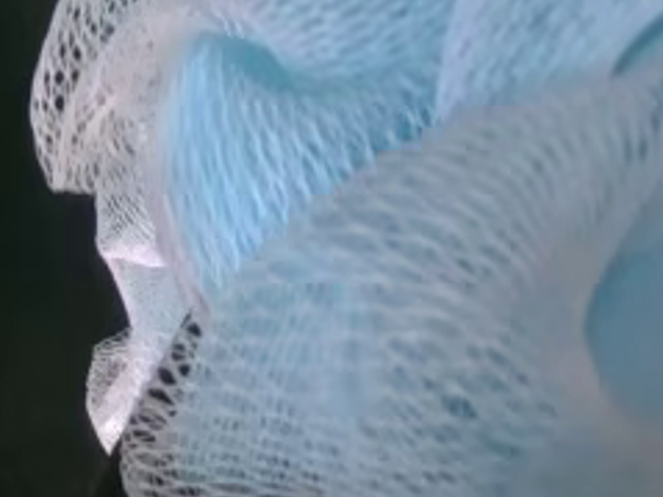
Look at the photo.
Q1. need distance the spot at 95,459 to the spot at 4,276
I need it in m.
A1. The segment joining the spot at 95,459 and the spot at 4,276 has a length of 0.065 meters.

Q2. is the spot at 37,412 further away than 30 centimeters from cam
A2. No.

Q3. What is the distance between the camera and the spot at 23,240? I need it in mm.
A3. The estimated depth of the spot at 23,240 from the camera is 170 millimeters.

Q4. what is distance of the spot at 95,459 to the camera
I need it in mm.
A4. The depth of the spot at 95,459 is 224 millimeters.

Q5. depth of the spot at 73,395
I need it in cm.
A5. The camera is separated from the spot at 73,395 by 20.5 centimeters.

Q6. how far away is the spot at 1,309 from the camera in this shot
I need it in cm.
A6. Measured from the camera, the spot at 1,309 is 18.5 centimeters away.

